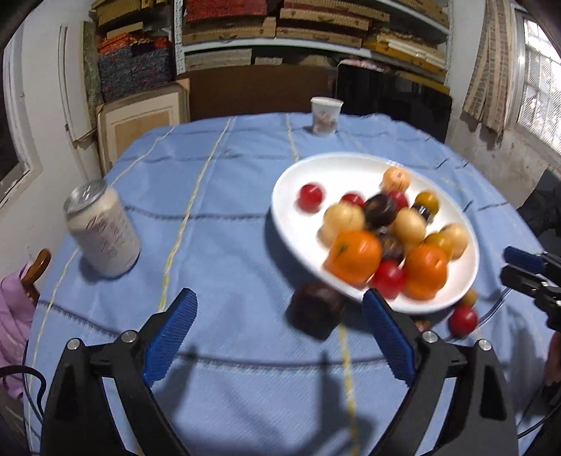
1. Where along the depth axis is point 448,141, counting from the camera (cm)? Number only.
132.2
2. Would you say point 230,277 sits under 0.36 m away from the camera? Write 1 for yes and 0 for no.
1
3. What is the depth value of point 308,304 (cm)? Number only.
14.7
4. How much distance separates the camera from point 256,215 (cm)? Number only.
26.1
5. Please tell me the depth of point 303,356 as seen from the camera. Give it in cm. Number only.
14.7
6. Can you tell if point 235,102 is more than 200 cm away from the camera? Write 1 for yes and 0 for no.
0
